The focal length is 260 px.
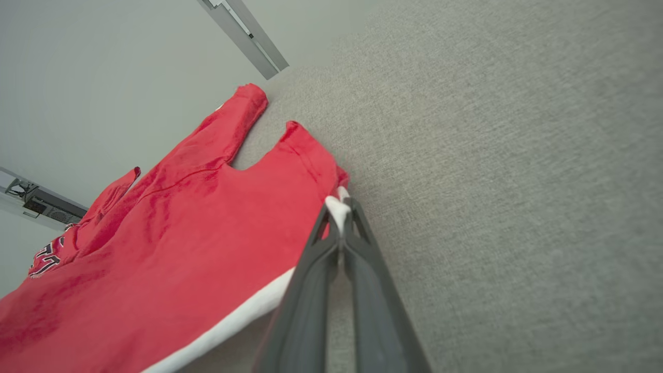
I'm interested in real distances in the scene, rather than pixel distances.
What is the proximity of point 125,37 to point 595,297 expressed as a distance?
2.878 feet

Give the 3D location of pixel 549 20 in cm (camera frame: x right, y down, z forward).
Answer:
(13.6, -10.3, 15.4)

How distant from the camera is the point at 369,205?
15.3 centimetres

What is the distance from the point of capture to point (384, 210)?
0.147 meters

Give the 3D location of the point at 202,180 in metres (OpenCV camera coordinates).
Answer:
(-0.124, -0.005, 0.246)

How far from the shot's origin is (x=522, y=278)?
0.323 ft

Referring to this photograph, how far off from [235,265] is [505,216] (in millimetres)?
154

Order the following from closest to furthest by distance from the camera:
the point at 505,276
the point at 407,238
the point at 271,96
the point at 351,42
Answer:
1. the point at 505,276
2. the point at 407,238
3. the point at 351,42
4. the point at 271,96

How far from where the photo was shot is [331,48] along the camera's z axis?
31.1cm

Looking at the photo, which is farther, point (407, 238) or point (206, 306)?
point (206, 306)

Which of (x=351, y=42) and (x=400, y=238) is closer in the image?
(x=400, y=238)

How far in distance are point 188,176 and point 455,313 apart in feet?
0.835

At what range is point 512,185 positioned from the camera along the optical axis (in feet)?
0.386

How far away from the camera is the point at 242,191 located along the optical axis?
8.20 inches

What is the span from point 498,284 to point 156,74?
846 millimetres

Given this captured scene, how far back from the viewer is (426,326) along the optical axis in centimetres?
10.9

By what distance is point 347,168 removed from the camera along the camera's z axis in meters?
0.177

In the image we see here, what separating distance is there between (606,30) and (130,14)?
81.1 centimetres

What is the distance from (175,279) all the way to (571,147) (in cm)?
24.5

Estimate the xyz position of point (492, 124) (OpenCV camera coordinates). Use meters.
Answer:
(0.087, -0.033, 0.138)

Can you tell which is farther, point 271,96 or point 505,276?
point 271,96

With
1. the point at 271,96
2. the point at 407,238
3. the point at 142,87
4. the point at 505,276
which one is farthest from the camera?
the point at 142,87

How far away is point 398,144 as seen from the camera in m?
0.165
